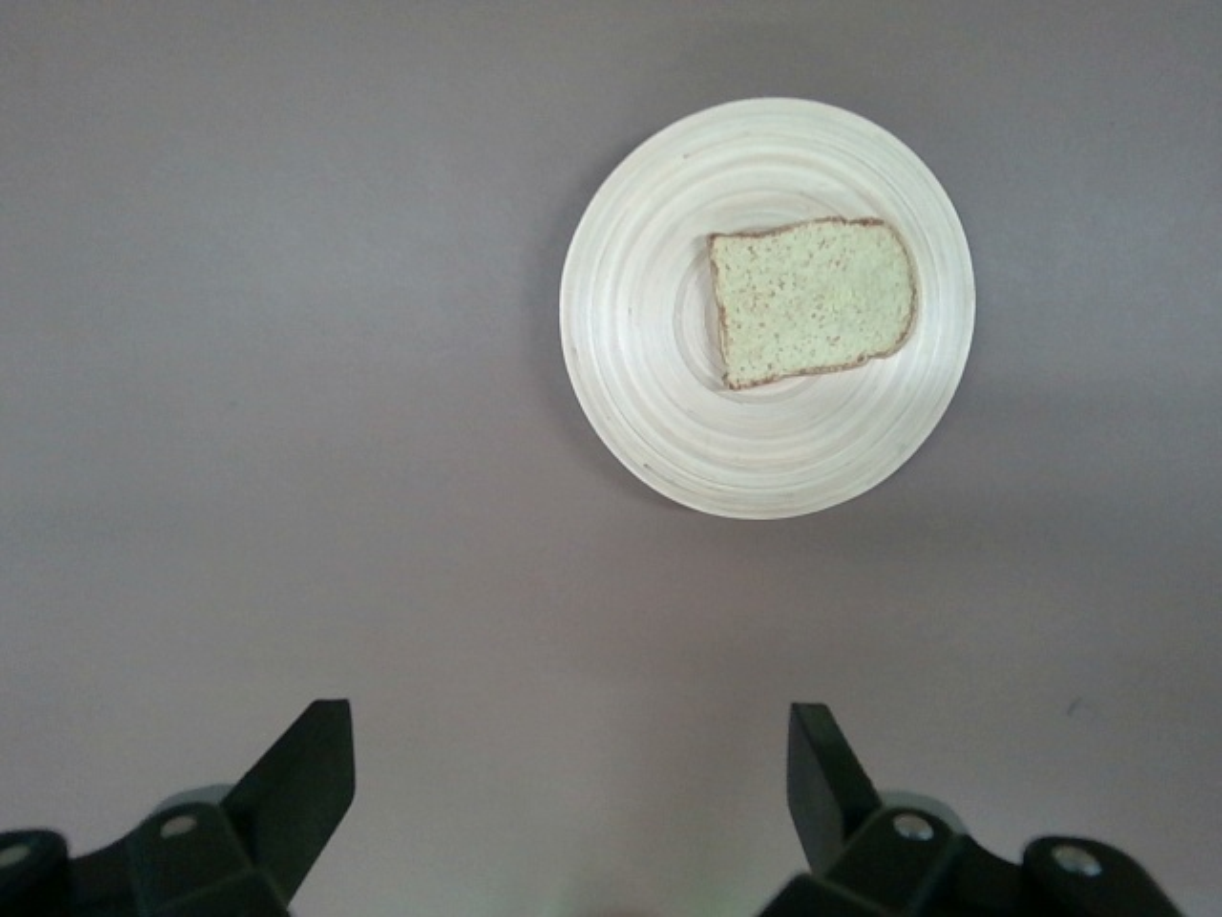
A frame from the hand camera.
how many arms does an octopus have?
an octopus has eight arms.
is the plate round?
yes, it's round
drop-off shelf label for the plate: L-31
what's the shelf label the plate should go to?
L-31
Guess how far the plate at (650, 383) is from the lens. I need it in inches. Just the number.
22.4
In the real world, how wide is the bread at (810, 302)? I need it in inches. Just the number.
5.5
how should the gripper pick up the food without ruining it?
grip it lightly by the crust edges so it doesn't get squashed or torn.
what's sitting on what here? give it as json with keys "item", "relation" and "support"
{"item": "slice of bread", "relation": "on", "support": "round plate"}
